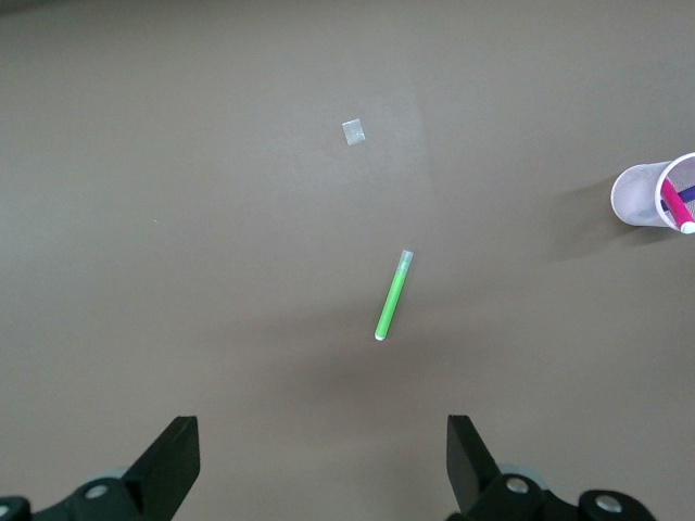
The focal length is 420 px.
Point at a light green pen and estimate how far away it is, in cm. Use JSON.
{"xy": [399, 279], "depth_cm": 58.0}
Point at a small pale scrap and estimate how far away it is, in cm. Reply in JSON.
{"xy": [353, 130], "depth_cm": 56.3}
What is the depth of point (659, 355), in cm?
58.9
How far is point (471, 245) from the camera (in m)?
0.578
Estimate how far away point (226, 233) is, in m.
0.588
